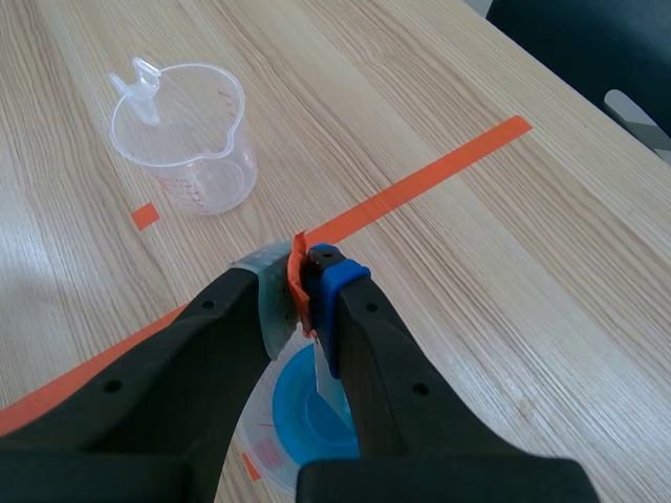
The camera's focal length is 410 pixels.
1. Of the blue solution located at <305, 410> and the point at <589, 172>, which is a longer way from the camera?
The point at <589, 172>
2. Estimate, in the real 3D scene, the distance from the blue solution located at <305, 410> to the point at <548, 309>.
18.6 cm
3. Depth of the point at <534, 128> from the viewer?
36.1 cm
